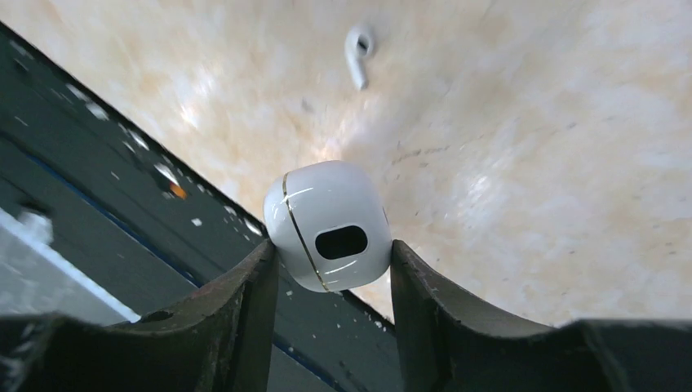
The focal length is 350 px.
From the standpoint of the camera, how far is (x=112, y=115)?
0.750 feet

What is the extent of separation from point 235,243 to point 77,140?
12.8cm

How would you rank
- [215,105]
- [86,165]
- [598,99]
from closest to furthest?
1. [598,99]
2. [215,105]
3. [86,165]

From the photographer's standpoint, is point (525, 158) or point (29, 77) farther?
point (29, 77)

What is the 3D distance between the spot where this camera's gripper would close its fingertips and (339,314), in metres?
0.104

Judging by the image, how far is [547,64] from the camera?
7.04 inches

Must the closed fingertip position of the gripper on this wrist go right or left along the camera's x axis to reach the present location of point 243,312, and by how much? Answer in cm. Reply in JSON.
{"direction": "left", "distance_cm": 2.0}

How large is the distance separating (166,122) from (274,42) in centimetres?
8.8

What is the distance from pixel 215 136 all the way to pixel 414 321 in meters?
0.178

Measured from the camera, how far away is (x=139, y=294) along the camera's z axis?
255mm

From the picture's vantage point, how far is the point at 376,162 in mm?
207

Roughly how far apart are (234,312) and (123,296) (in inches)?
9.17

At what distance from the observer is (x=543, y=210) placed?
0.198 m

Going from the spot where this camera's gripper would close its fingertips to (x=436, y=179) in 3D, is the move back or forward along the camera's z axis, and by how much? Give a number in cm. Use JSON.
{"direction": "forward", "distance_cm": 5.5}

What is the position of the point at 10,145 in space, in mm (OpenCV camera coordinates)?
(-232, -36, 241)

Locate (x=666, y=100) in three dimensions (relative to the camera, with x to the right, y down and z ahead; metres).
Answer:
(0.160, -0.049, 0.174)

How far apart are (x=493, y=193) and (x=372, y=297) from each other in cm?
9.9

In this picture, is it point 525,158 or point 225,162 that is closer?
point 525,158

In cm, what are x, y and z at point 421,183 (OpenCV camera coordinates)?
(4.4, -0.9, 20.6)

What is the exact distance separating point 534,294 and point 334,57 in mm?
182

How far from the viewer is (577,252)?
201mm

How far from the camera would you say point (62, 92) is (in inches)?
9.01

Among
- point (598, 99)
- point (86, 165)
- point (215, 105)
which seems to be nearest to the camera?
point (598, 99)

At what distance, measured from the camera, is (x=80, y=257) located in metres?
0.255

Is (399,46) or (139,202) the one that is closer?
(399,46)

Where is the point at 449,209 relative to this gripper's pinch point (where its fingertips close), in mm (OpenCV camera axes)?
(64, -14, 58)

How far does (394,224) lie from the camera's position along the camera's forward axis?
215mm
